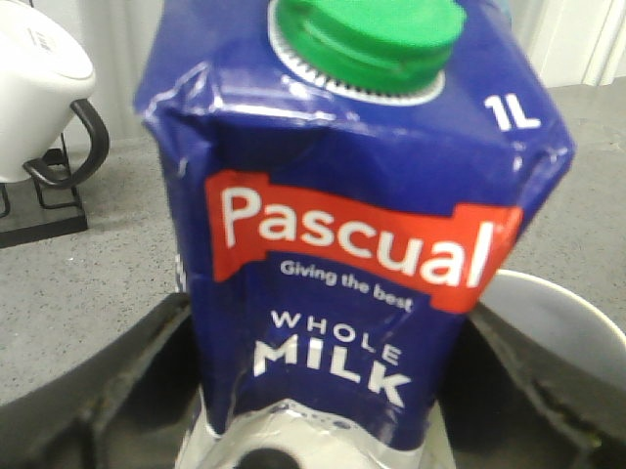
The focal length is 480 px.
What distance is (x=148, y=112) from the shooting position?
61 millimetres

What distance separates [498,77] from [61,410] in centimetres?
7.9

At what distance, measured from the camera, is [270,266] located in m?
0.08

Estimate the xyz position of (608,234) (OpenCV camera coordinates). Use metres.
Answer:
(0.269, 0.019, 0.441)

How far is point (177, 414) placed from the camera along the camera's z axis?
98mm

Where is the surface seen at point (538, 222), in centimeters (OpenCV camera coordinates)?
(20.9, 0.9, 44.9)

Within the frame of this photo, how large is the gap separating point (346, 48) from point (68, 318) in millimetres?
304

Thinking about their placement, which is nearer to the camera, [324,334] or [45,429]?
[45,429]

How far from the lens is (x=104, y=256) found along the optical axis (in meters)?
0.36

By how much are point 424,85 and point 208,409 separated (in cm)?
7.9

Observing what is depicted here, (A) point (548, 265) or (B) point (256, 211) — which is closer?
(B) point (256, 211)

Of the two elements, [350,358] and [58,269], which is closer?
[350,358]

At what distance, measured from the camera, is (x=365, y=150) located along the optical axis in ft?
0.21

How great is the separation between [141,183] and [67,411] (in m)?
0.41

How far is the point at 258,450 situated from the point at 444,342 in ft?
0.16

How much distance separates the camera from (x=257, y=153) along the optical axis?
6.4 centimetres

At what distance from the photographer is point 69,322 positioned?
30.3 centimetres

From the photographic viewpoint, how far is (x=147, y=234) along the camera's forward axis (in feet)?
1.27

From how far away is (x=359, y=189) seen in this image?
67 mm

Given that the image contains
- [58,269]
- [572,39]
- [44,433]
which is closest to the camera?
[44,433]

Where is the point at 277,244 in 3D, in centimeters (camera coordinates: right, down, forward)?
(-0.6, 0.5, 7.5)

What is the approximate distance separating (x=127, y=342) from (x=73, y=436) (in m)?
0.02

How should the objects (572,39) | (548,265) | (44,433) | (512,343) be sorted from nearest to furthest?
(44,433) < (512,343) < (548,265) < (572,39)
